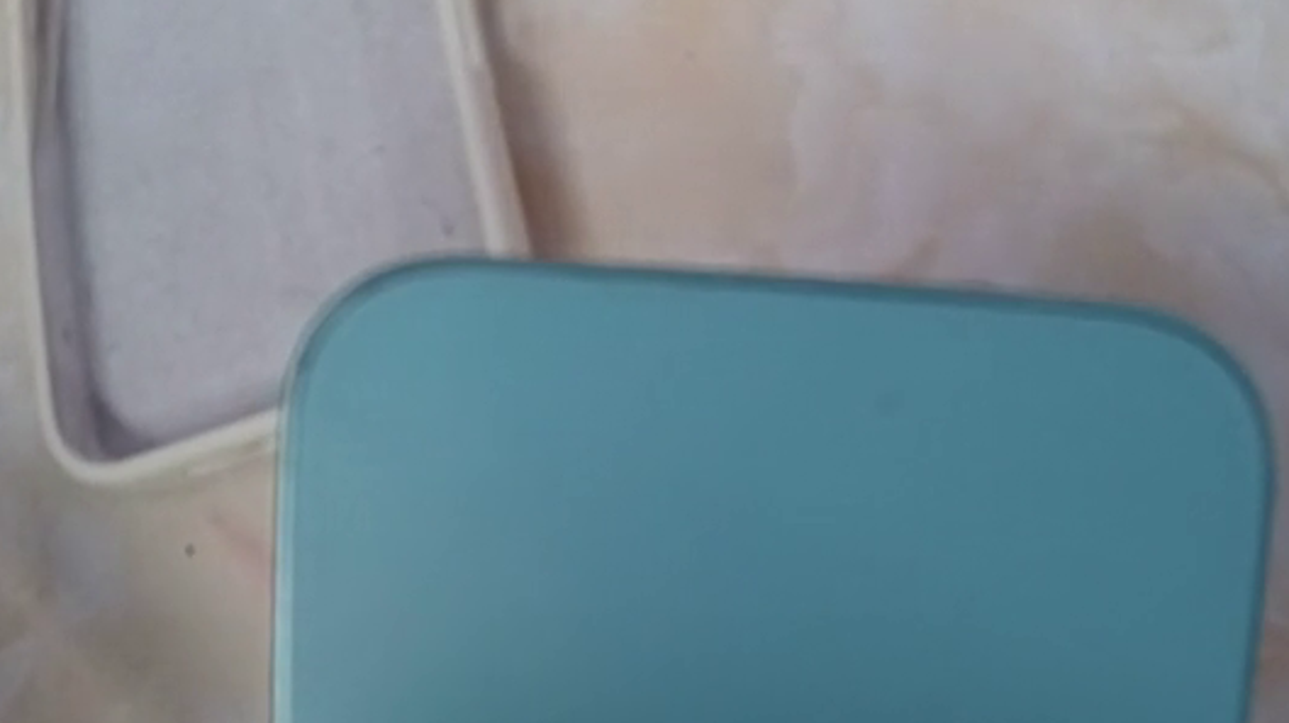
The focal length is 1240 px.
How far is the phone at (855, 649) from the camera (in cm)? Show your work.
Physical size ≈ 7.0 cm
Opposite edges: (274, 649), (1256, 649)
Size in the image = 1256 - 274 = 982 px
Distance = focal length × physical size / size in the image = 1240 × 7.0 / 982 = 8.8 cm
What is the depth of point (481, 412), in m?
0.084
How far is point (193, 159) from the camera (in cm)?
18.2
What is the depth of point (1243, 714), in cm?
8.5
